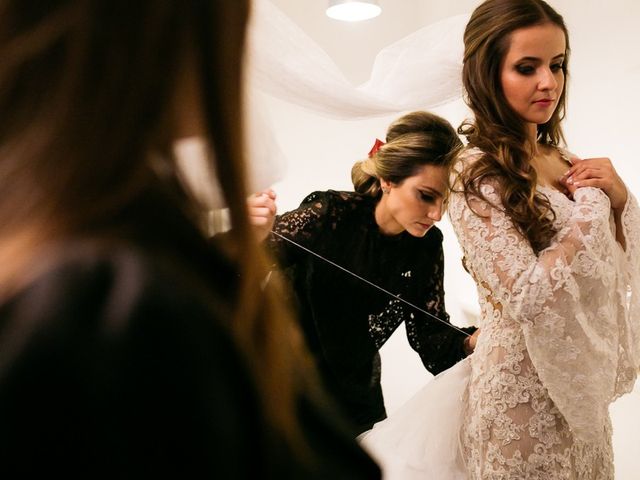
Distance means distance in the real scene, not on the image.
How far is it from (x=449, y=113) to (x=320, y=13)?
41 cm

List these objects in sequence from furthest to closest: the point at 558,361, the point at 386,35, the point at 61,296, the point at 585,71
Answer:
the point at 585,71 → the point at 386,35 → the point at 558,361 → the point at 61,296

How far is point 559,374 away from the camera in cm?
119

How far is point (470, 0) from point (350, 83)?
0.73m

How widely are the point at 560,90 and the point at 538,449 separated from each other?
66 centimetres

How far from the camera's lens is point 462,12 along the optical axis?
204cm

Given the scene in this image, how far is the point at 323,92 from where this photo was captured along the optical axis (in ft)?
4.60

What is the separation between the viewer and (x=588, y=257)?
1.17 m

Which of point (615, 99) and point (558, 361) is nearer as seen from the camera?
point (558, 361)

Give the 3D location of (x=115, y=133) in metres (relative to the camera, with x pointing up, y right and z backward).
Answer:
(0.05, -0.10, -0.35)

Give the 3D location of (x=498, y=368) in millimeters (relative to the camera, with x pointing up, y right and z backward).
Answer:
(-225, 313, -1261)

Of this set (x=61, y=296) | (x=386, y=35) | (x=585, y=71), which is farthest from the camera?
(x=585, y=71)

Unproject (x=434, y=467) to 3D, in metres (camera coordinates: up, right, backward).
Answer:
(-0.45, 0.23, -1.43)

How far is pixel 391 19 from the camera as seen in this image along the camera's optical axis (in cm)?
192

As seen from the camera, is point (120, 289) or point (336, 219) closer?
point (120, 289)

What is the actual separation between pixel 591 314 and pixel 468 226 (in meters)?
0.25

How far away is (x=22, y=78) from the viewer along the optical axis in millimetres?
342

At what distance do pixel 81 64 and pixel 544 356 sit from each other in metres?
1.01

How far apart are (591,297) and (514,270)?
0.16 m

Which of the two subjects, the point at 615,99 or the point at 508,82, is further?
the point at 615,99

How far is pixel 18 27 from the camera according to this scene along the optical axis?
0.34 m

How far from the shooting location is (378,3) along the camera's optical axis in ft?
5.82

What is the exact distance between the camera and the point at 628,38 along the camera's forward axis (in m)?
2.07
